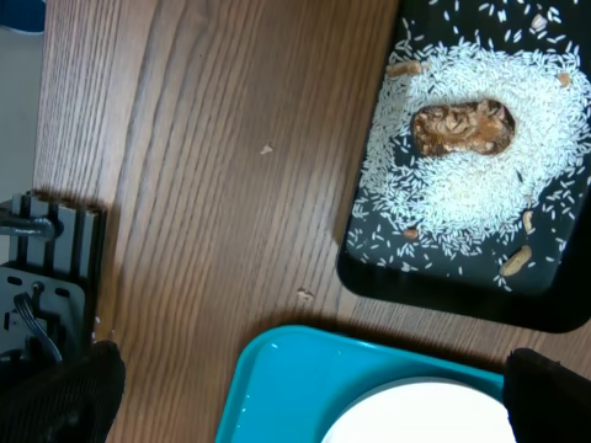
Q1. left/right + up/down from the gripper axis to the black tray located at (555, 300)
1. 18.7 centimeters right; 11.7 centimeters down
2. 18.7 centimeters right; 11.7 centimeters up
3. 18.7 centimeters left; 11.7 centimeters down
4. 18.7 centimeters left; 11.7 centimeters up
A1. 1

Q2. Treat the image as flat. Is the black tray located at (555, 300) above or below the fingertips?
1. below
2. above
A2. 2

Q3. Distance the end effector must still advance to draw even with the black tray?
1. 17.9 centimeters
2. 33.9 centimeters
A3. 1

